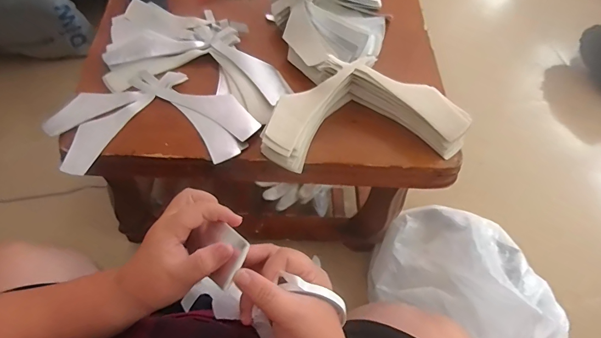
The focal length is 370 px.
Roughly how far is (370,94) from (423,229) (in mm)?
404

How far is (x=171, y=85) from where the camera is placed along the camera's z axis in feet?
1.97

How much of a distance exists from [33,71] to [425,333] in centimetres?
127.3

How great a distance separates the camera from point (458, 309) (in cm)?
76.5

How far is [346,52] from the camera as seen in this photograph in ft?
2.14

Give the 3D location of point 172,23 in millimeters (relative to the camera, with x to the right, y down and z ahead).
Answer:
(-236, -267, 661)

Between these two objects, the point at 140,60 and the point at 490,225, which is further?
the point at 490,225

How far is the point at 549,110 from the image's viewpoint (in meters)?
1.36

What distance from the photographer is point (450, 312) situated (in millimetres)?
769

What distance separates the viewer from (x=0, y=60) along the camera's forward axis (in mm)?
1046

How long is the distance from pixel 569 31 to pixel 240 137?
2116 millimetres

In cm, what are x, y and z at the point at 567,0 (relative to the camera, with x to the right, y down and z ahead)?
(131.2, -83.8, 200.9)

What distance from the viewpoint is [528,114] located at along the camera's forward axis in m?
1.37

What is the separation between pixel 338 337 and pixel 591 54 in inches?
57.76

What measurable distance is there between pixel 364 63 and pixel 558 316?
0.63 meters

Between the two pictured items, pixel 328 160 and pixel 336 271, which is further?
pixel 336 271

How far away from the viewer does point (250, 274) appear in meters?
0.30

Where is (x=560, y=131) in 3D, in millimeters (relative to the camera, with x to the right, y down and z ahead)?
(837, -124, 1320)

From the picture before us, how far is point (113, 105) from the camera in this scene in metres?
0.57

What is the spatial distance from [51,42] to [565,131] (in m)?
1.63

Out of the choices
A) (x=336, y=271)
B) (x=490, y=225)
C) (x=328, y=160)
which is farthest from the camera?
(x=336, y=271)

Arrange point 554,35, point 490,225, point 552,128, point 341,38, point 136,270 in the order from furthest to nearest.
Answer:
1. point 554,35
2. point 552,128
3. point 490,225
4. point 341,38
5. point 136,270

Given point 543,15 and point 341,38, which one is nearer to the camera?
point 341,38
